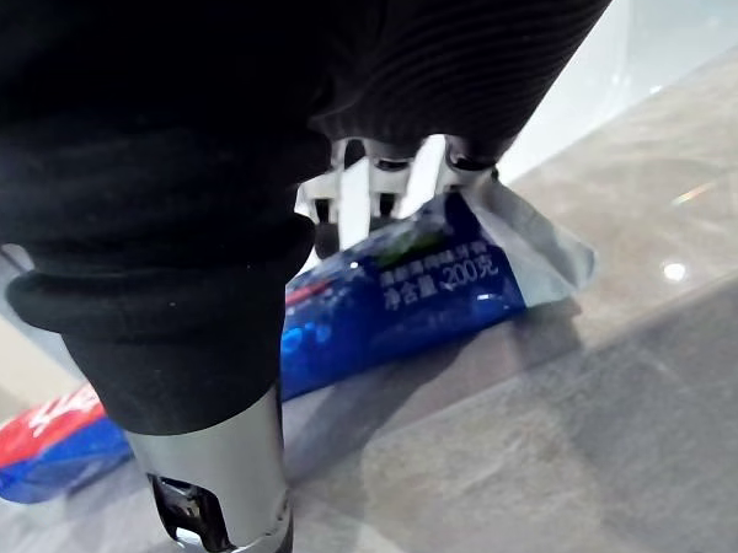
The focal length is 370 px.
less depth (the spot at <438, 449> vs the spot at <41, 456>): the spot at <438, 449>
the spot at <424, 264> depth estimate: 10 centimeters
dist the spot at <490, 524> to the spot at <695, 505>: 3 centimeters
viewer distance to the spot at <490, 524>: 6 centimeters
